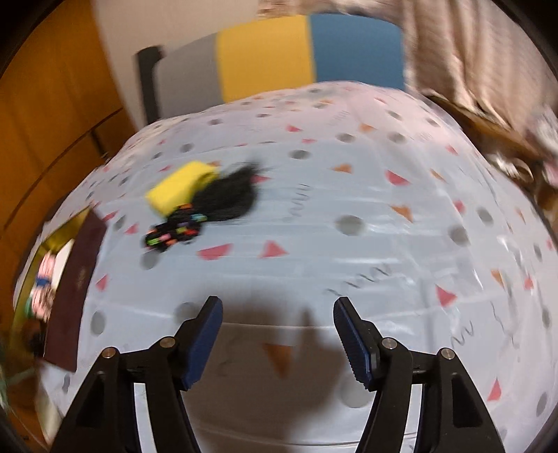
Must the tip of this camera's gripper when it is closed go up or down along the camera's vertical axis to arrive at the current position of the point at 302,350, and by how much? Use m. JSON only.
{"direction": "down", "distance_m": 0.051}

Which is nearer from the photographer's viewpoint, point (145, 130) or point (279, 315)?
point (279, 315)

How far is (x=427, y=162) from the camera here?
269mm

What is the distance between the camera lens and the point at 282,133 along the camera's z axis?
1.349 feet

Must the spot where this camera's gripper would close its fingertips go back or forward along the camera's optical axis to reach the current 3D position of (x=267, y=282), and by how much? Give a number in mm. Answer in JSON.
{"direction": "forward", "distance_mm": 73}

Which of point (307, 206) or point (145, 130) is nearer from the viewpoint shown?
point (307, 206)

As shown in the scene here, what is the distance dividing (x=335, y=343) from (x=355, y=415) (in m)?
0.07

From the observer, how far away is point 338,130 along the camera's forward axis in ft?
1.21

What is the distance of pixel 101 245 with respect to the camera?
10.84 inches

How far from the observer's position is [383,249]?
20.5 centimetres

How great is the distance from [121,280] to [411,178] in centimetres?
42.2

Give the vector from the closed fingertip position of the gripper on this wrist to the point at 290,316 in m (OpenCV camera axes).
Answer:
(0.010, 0.027, 0.050)

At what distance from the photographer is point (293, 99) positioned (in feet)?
1.85

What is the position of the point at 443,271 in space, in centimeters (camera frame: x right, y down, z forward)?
(17.2, 3.0, 17.3)

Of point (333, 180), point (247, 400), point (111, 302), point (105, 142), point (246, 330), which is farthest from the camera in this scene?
point (105, 142)

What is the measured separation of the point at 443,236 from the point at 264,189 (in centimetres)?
24.1

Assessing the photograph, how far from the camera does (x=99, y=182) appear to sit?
46.9 cm

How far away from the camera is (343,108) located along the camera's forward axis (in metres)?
0.40

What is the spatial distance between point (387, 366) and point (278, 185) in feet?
0.86

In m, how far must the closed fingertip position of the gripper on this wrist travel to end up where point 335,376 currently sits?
0.08

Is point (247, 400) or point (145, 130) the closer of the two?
point (247, 400)

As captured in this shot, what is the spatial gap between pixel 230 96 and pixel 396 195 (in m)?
0.83

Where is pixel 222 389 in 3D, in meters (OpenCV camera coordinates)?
(-0.045, 0.121, 0.143)

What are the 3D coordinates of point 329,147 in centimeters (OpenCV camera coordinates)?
(9.0, -16.6, 33.8)

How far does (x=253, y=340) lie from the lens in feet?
0.55

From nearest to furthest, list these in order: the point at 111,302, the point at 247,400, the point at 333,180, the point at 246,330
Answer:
the point at 247,400, the point at 246,330, the point at 111,302, the point at 333,180

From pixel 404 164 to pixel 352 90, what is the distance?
318mm
